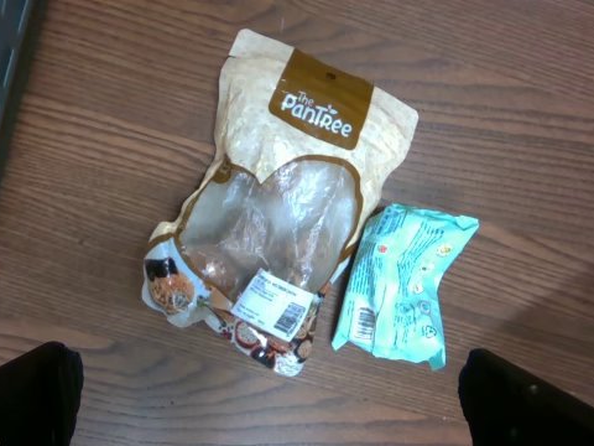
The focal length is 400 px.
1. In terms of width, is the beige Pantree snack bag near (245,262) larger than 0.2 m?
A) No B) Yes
A)
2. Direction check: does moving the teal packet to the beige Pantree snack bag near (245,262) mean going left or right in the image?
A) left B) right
A)
